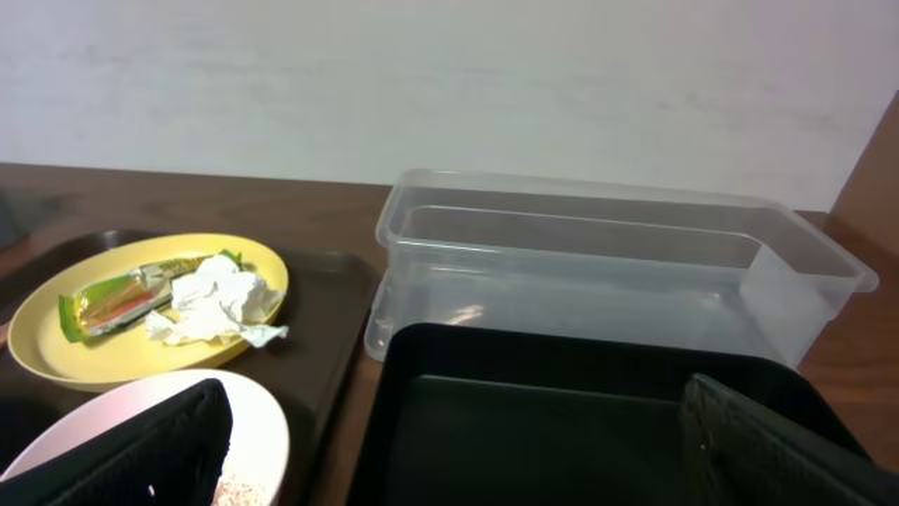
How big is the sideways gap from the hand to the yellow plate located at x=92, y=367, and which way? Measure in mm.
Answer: left by 240
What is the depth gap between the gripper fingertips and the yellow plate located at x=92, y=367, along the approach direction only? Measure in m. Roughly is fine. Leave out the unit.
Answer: 0.17
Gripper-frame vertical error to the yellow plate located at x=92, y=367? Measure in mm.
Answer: down by 127
